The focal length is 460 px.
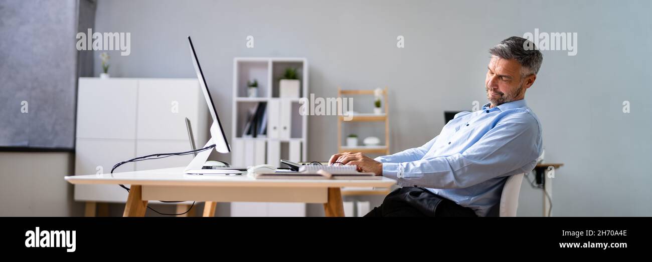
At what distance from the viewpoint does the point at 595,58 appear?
412 cm

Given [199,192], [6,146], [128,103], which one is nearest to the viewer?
[199,192]

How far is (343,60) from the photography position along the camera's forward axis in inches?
163

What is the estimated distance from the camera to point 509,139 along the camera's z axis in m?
1.56

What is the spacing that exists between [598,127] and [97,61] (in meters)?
4.58

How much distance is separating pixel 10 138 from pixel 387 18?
317 cm

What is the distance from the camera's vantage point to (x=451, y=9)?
415cm

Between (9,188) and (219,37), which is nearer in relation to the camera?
(9,188)

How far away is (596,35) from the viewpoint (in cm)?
412

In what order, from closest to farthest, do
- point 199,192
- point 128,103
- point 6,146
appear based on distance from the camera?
point 199,192 < point 6,146 < point 128,103

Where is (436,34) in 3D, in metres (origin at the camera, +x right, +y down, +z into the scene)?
(1.00, -0.87, 4.14)

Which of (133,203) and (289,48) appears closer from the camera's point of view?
(133,203)

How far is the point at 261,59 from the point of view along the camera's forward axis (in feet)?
12.6

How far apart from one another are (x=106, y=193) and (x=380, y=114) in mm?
2361

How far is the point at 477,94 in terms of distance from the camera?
4082 mm

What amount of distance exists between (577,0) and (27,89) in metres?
4.68

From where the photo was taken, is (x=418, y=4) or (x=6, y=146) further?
(x=418, y=4)

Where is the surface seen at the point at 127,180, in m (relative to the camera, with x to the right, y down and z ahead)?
(-0.55, 0.14, 1.26)

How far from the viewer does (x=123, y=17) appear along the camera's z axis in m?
4.22

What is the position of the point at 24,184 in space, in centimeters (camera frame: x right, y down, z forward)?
(-220, 39, 335)

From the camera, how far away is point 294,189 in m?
1.38

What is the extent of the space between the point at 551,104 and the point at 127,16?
393 centimetres

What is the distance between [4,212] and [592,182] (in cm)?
471
